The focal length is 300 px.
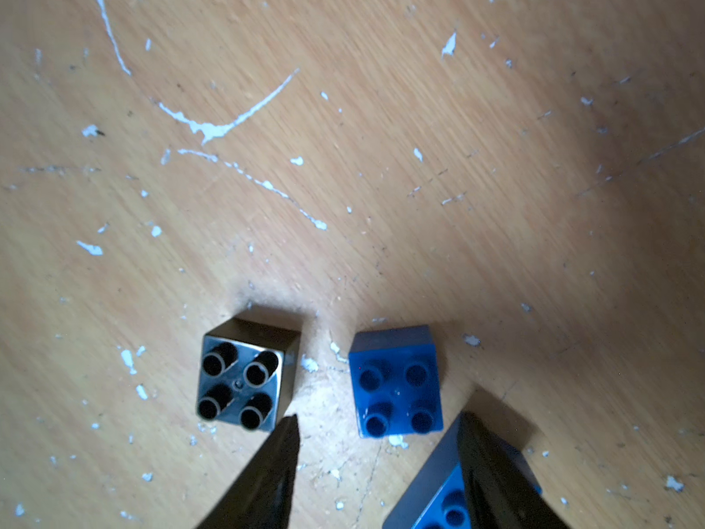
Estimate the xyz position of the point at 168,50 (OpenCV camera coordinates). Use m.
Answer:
(-0.070, -0.077, 0.117)

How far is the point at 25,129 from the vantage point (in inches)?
5.10

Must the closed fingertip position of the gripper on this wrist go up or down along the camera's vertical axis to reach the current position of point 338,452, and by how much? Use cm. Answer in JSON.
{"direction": "down", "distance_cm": 2.7}

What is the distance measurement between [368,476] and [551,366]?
8.9 cm

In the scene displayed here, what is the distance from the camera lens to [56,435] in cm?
14.8

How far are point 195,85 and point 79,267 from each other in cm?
8.8

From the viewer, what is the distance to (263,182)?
12.0cm

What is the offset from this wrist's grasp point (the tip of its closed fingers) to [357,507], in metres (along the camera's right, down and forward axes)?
(-0.004, 0.052, 0.039)

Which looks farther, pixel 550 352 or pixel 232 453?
pixel 232 453

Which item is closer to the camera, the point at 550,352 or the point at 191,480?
the point at 550,352

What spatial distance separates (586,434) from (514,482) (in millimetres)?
81

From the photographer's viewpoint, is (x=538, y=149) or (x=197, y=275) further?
(x=197, y=275)

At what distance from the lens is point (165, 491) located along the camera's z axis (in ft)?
0.48

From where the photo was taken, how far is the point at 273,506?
3.25 inches

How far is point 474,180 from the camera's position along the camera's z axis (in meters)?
0.11

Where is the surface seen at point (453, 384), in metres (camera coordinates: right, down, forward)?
(0.042, 0.046, 0.121)

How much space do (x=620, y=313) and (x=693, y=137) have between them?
6.4 cm

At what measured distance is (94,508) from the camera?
15.1 centimetres

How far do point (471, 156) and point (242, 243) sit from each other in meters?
0.10

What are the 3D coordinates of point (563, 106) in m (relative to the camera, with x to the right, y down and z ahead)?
(0.077, -0.053, 0.102)

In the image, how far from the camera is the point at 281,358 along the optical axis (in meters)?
0.11

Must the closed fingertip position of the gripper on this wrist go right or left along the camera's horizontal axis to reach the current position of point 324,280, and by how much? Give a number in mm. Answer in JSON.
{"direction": "left", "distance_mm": 18}

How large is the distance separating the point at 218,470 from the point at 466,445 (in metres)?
0.12

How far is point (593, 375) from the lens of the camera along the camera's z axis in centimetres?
11.3

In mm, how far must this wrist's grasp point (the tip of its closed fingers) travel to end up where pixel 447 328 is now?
47
